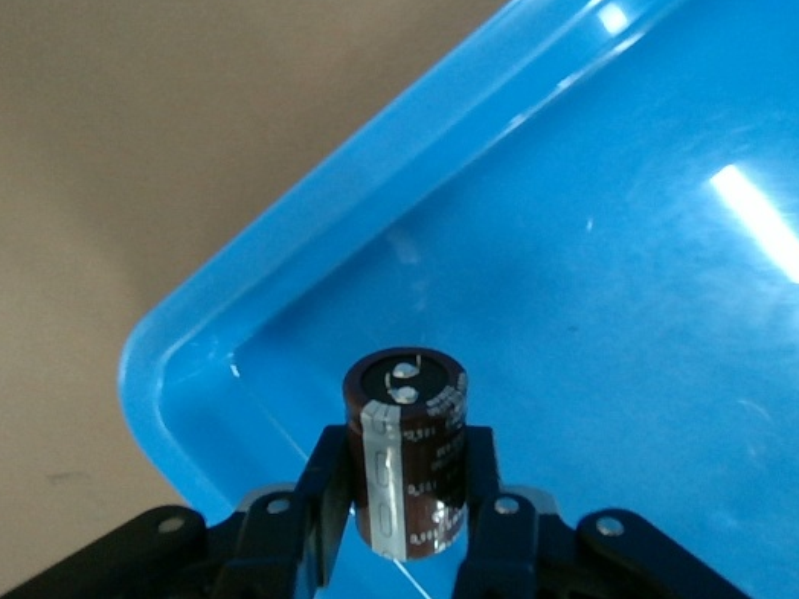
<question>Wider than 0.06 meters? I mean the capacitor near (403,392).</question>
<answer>Nope</answer>
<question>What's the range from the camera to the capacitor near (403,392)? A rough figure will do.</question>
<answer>About 5 inches from the camera.</answer>
